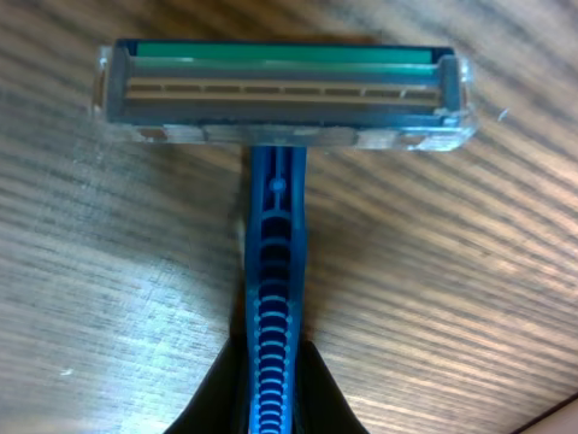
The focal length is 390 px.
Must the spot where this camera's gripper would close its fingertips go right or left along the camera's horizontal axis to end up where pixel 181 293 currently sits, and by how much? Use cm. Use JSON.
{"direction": "left", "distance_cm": 1.7}

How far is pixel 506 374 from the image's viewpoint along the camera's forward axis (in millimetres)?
110

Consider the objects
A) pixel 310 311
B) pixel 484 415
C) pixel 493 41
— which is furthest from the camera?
pixel 484 415

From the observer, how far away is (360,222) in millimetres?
77

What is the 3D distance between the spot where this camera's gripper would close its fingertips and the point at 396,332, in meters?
0.03

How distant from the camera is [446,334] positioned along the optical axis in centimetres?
9.8

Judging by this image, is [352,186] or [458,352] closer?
[352,186]

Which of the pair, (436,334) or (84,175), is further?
(436,334)

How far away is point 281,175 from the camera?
6.6cm

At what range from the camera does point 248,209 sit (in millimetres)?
73

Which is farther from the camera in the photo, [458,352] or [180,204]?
[458,352]

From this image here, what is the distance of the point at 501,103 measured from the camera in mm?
65

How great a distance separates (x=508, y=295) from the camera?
0.301ft

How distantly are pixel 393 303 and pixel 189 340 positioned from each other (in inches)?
1.90

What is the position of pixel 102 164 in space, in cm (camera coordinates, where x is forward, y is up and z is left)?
(6.5, 0.9, 3.2)

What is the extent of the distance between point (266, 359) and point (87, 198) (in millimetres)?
48

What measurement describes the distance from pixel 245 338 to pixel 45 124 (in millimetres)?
59

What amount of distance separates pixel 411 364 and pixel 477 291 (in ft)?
0.09

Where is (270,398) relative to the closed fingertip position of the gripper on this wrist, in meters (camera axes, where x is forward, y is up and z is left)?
(-0.008, -0.006, -0.002)

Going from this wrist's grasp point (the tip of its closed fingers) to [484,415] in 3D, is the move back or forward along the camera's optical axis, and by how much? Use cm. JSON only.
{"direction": "forward", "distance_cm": 2.6}

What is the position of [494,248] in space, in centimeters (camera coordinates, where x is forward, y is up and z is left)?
(8.3, -0.7, -4.3)

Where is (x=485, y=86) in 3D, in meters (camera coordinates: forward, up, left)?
(0.064, 0.021, -0.031)

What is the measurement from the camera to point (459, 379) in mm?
109

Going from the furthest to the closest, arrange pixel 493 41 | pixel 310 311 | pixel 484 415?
1. pixel 484 415
2. pixel 310 311
3. pixel 493 41

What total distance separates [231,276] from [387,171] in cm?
3.8

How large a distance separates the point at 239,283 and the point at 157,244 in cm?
1.9

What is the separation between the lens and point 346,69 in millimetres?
54
